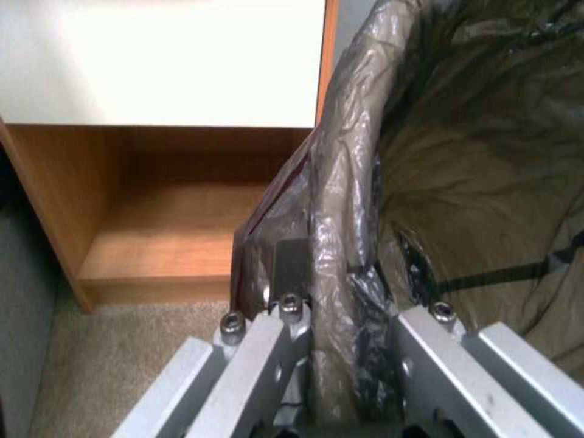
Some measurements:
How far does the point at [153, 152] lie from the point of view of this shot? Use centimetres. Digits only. 68.6
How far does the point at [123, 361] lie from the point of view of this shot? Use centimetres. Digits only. 47.8
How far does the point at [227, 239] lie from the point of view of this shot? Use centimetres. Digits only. 54.8
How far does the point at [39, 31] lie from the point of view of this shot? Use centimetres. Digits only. 27.3
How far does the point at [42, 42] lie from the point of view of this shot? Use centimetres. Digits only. 28.0
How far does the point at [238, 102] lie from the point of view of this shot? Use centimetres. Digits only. 33.1
